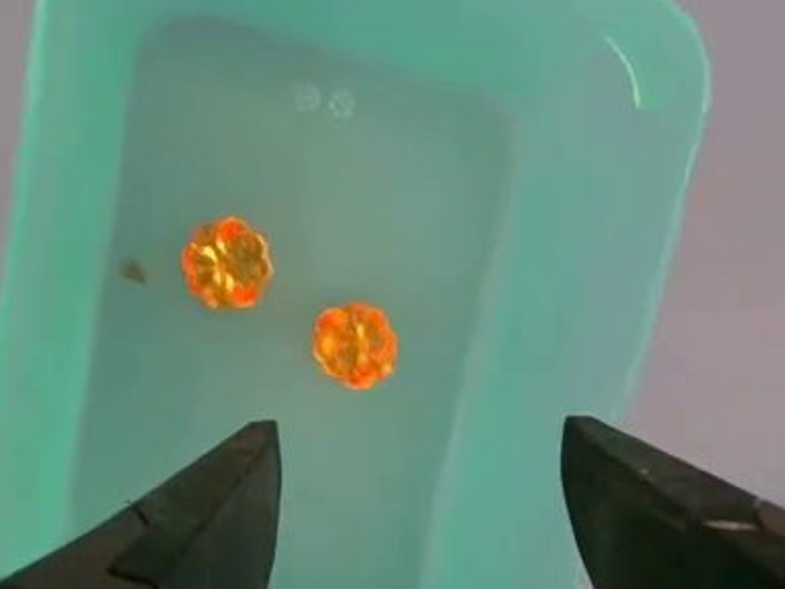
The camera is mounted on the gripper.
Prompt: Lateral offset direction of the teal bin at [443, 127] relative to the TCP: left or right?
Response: right

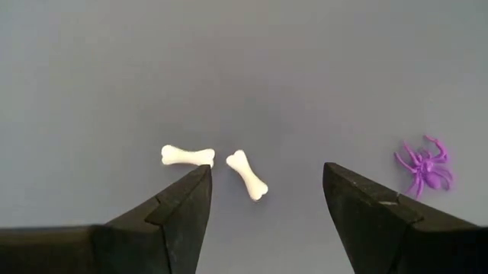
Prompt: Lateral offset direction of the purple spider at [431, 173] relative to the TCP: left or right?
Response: right

